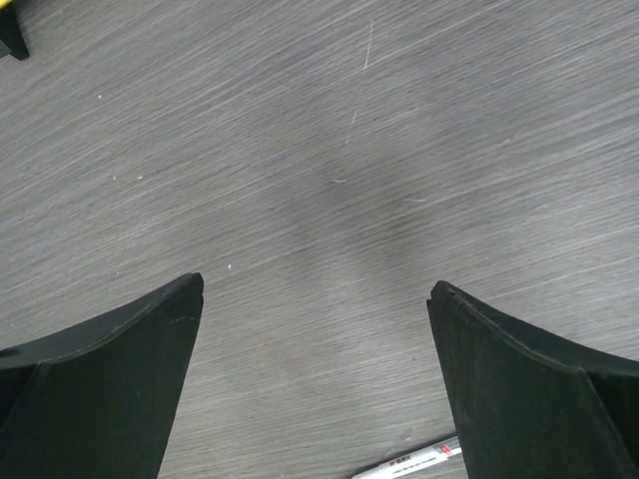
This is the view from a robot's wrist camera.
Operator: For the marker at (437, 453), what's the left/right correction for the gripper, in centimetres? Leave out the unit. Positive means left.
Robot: -7.6
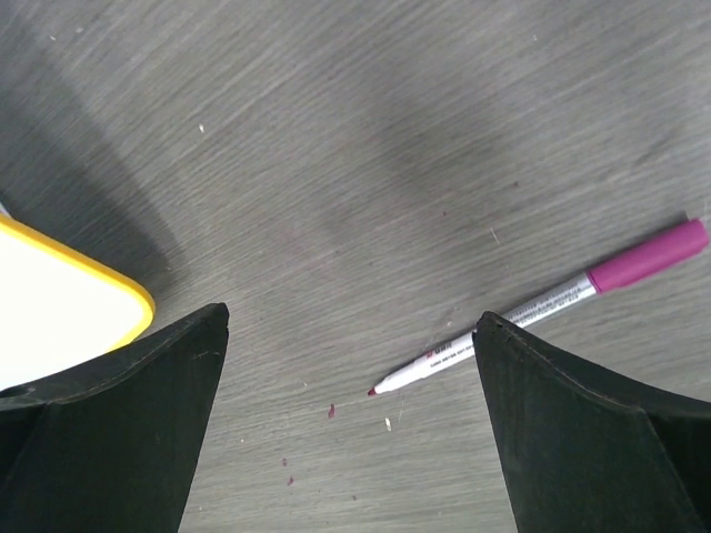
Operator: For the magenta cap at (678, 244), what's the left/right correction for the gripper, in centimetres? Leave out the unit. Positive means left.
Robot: -12.7
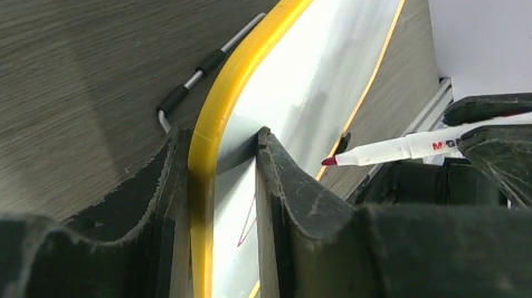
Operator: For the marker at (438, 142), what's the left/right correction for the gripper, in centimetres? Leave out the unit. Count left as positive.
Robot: -8.3
